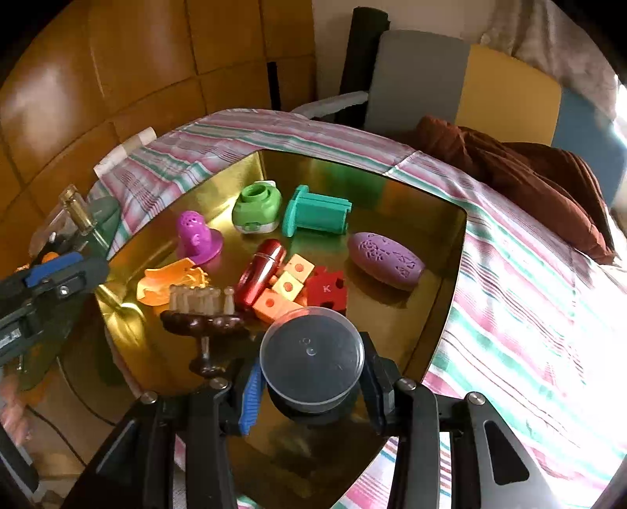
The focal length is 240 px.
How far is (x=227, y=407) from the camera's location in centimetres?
7.0

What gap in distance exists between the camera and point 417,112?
2.309 feet

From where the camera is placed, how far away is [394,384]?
0.259 ft

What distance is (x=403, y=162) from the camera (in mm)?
343

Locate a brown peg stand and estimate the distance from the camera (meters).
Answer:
(202, 320), 0.137 meters

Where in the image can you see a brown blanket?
(529, 172)

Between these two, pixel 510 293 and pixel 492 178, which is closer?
pixel 510 293

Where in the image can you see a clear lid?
(312, 362)

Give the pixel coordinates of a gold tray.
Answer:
(451, 282)

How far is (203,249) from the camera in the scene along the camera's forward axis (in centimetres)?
22.9

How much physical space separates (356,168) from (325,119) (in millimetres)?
610

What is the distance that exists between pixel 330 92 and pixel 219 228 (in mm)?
1341

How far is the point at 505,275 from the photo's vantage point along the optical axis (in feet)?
0.685

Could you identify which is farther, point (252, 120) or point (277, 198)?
point (252, 120)

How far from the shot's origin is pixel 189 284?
19.3cm

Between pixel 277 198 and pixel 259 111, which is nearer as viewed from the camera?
pixel 277 198

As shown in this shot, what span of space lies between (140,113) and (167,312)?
0.884 m

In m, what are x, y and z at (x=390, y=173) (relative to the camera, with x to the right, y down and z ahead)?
(0.115, -0.147, 0.320)

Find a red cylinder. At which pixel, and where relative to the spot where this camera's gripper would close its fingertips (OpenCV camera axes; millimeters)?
(261, 272), offset (-42, -38, 65)

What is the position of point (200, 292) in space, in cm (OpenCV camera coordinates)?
(-7.4, 1.2, 14.7)

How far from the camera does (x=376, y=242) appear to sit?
20.2 centimetres

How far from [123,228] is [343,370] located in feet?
1.263
